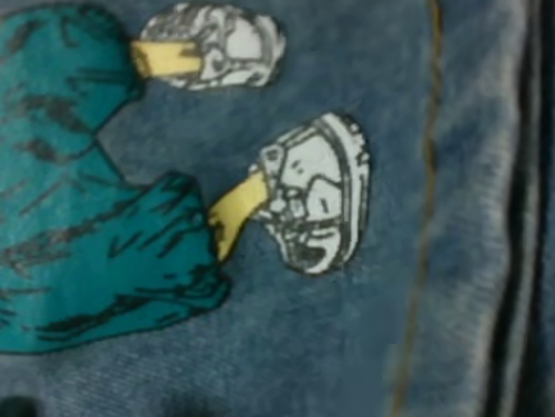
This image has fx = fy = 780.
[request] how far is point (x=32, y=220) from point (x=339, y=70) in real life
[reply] ~2.1in
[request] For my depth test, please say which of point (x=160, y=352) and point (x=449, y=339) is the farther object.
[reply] point (x=160, y=352)
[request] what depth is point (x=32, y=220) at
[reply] ~4.9in
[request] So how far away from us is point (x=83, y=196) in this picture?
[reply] ~4.8in
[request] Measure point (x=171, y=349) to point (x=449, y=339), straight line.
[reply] ~1.8in
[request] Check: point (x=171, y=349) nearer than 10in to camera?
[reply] yep
